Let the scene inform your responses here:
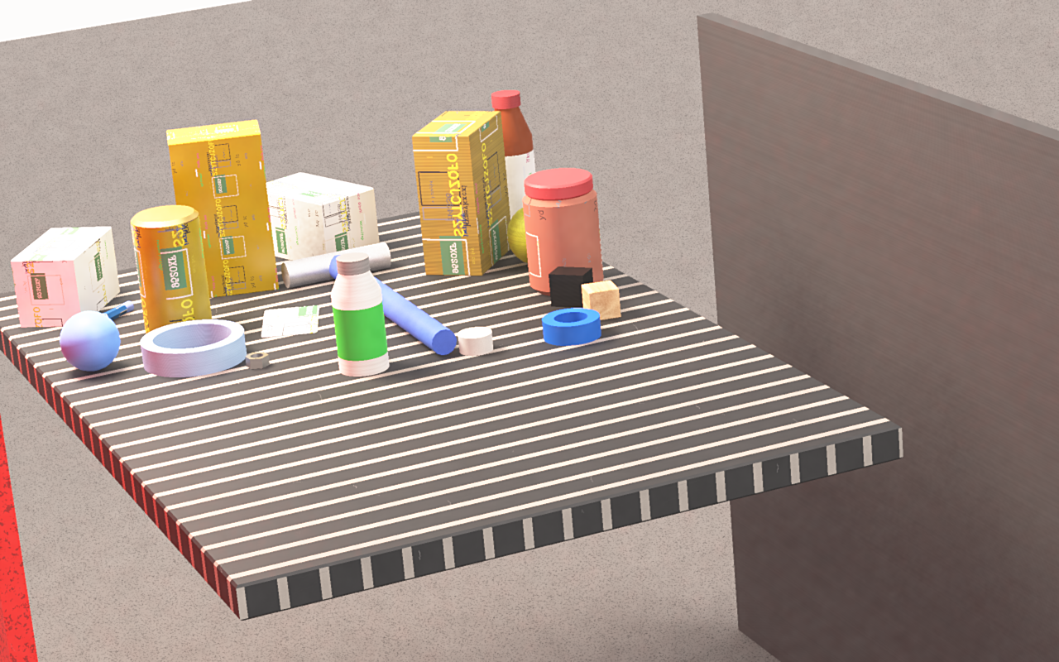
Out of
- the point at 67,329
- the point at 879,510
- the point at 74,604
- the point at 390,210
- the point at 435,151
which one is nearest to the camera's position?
the point at 67,329

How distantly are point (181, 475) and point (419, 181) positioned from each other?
56.8 centimetres

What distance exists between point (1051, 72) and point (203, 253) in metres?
3.482

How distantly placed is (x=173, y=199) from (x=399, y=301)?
2.959 meters

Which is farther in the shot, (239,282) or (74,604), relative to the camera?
(74,604)

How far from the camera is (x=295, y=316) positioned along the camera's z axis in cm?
279.3

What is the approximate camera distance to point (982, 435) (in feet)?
9.194

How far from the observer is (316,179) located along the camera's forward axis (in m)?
3.013

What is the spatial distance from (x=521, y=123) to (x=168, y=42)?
424.8 centimetres

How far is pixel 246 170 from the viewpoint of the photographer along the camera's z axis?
284.5 centimetres

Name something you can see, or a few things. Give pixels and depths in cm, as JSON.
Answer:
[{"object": "box", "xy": [462, 192], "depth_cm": 284.8}]

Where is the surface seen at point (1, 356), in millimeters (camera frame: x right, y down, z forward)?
(-886, 42, 4745)

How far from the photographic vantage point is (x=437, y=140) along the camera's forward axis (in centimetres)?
283.8

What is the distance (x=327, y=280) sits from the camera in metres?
2.901

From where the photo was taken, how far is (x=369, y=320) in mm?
2590

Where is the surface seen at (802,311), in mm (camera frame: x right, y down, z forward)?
(300, -21, 3116)

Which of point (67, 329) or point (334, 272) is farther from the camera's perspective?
point (334, 272)

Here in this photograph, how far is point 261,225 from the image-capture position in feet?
9.398
